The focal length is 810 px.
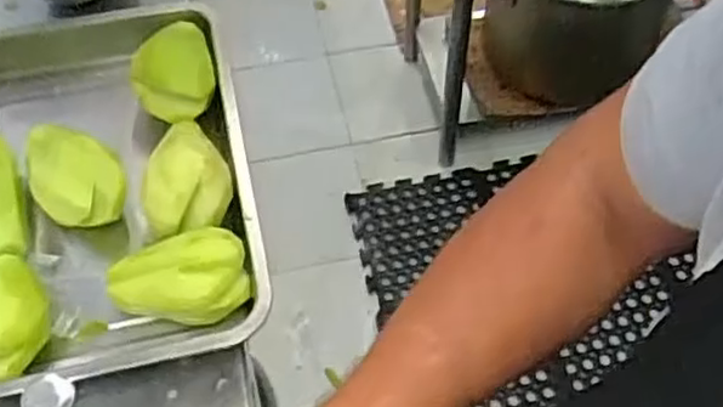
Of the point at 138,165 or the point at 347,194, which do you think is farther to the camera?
the point at 347,194

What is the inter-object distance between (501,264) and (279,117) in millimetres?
1379

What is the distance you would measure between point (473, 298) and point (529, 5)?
1.241 meters

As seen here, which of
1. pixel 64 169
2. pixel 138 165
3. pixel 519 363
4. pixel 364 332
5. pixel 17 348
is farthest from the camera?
pixel 364 332

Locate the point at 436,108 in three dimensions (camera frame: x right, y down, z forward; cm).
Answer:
(18.3, -23.2, 196.5)

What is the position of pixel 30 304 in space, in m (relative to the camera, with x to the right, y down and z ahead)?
(-0.250, 0.076, 0.613)

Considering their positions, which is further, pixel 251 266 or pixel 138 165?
pixel 138 165

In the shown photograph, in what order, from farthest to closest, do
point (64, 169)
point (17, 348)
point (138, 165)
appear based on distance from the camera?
point (138, 165)
point (64, 169)
point (17, 348)

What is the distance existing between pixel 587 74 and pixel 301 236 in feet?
2.309

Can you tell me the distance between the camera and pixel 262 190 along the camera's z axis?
65.68 inches

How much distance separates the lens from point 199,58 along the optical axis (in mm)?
764

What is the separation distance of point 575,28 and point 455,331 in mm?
1302

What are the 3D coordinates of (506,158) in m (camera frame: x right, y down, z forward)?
(0.318, -0.099, 1.764)

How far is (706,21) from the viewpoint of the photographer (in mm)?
354

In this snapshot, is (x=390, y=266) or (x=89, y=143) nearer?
(x=89, y=143)

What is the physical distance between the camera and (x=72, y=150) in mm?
669

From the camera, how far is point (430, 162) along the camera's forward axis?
1817mm

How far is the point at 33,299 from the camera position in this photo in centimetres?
62.0

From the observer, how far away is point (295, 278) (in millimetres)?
1615

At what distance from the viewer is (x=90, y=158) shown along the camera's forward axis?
676 millimetres

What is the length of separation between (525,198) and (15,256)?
433 millimetres

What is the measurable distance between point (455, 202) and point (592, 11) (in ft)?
1.584

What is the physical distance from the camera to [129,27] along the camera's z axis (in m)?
0.792
